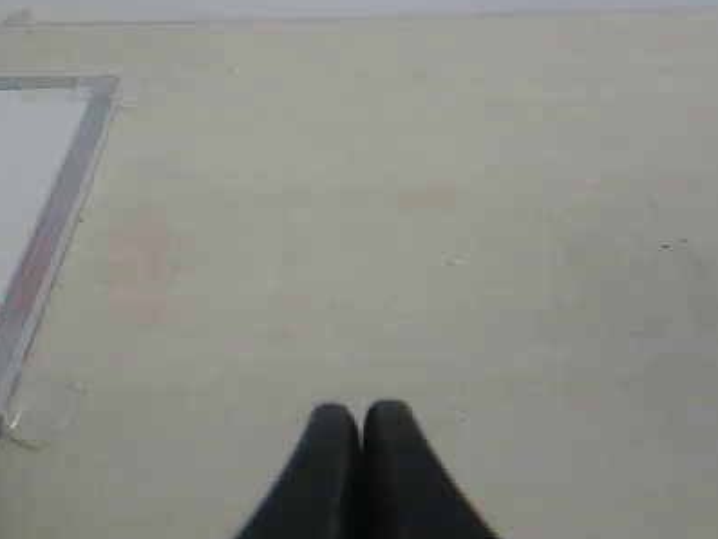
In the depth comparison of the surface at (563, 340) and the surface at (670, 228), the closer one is the surface at (563, 340).
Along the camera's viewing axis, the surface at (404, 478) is 106 millimeters out.
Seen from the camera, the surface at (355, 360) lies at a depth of 386 millimeters.
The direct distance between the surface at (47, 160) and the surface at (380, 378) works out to 253 millimeters.
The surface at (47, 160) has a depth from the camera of 509 millimeters.
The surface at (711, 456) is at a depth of 342 millimeters.
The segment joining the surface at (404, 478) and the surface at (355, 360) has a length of 280 millimeters.
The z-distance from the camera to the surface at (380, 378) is 377 millimeters.
